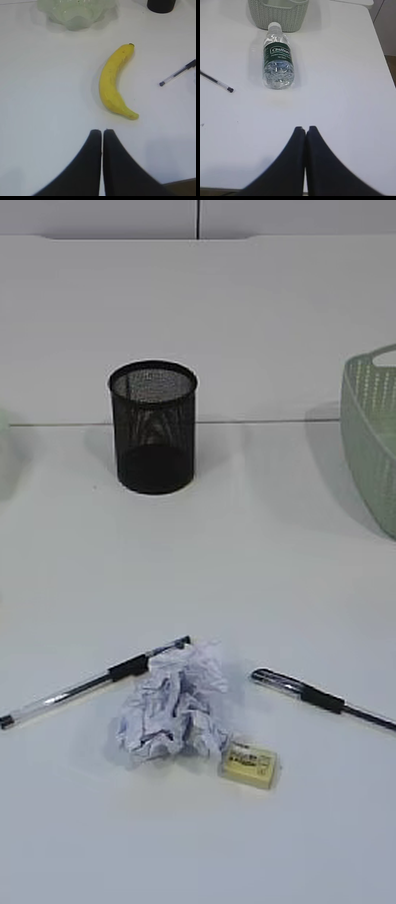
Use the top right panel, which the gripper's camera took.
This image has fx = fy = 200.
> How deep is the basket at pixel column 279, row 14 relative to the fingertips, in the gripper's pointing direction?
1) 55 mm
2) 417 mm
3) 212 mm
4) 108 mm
2) 417 mm
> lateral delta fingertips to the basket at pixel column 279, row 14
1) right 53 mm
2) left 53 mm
2) left 53 mm
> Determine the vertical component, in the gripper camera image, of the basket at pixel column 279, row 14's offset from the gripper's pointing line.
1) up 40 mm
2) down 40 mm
1) up 40 mm
